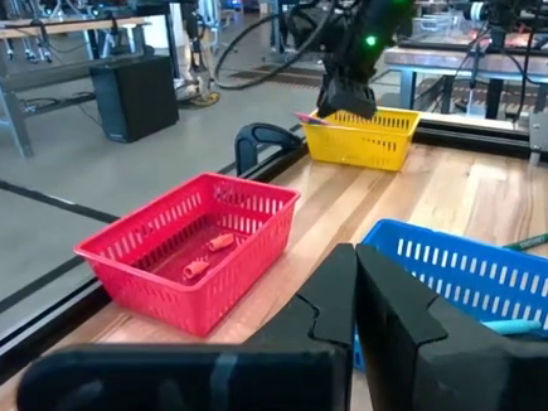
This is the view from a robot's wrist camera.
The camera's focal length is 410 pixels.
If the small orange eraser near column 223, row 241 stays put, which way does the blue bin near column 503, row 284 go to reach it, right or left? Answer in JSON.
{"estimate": "left"}
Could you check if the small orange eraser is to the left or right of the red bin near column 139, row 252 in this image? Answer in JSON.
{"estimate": "right"}
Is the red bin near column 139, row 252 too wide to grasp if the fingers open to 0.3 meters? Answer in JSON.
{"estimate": false}
